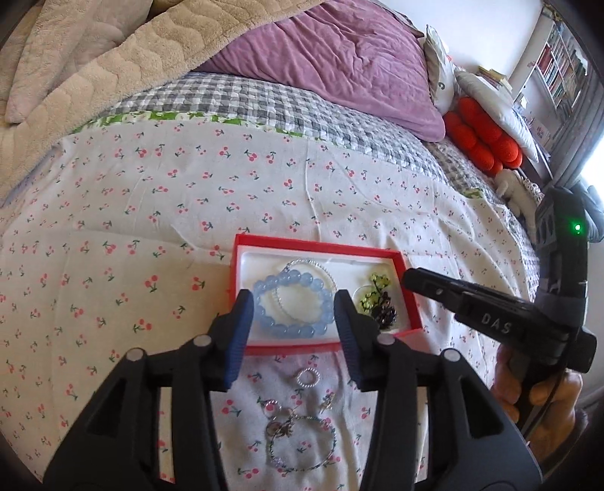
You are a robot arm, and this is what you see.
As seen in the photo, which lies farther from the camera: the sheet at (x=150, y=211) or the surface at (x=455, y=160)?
surface at (x=455, y=160)
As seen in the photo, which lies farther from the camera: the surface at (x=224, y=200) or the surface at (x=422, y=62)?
surface at (x=422, y=62)
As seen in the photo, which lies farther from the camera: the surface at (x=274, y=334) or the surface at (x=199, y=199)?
surface at (x=199, y=199)
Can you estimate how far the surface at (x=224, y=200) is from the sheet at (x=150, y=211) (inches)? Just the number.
3.3
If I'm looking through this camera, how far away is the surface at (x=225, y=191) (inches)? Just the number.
10.2
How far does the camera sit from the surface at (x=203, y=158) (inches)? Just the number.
10.7
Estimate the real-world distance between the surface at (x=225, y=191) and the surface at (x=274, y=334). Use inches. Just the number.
6.9
